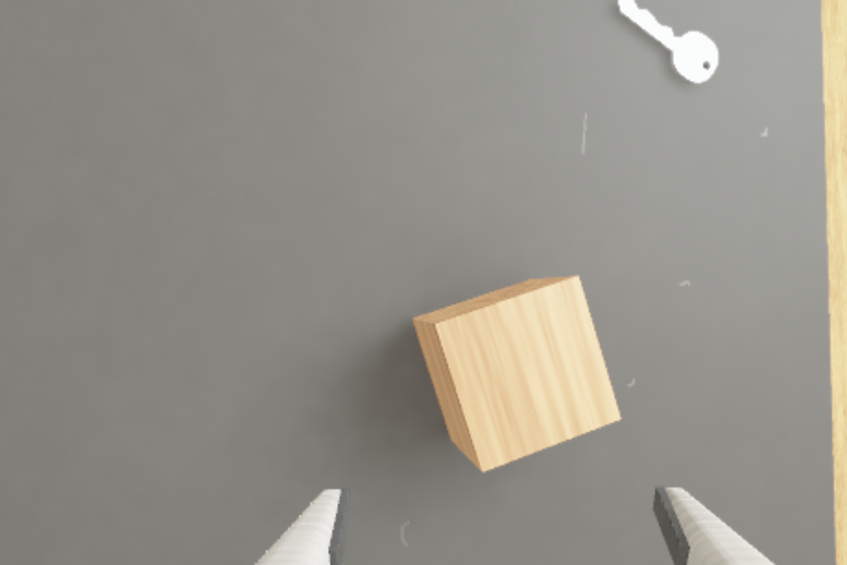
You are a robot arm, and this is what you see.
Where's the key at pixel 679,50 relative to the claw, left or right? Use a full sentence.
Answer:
Horizontally, the key at pixel 679,50 is offset from the gripper to the right.
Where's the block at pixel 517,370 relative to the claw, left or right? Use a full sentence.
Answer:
Horizontally, the block at pixel 517,370 is offset from the gripper to the right.
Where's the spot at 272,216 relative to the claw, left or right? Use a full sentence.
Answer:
Horizontally, the spot at 272,216 is offset from the gripper to the left.
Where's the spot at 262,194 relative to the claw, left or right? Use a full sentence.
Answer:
Horizontally, the spot at 262,194 is offset from the gripper to the left.
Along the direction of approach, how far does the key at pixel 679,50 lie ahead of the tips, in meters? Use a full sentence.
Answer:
The along-axis distance from the fingertips to the key at pixel 679,50 works out to 0.212 m.
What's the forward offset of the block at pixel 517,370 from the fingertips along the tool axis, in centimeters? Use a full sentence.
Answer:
Measured along the approach axis, the fingertips are short of the block at pixel 517,370 by 9.8 cm.
